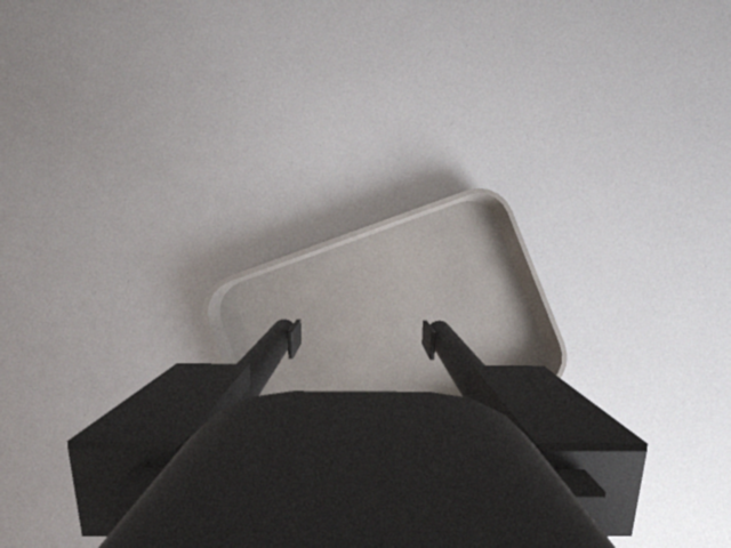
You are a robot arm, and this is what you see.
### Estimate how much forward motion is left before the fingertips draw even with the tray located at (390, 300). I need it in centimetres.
Approx. 11.1 centimetres

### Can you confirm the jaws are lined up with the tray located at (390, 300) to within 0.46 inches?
No

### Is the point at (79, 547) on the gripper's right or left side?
Left

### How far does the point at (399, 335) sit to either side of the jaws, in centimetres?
3.4 centimetres right

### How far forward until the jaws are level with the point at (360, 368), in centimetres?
Approx. 9.7 centimetres

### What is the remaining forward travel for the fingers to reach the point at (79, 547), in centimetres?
Approx. 6.1 centimetres

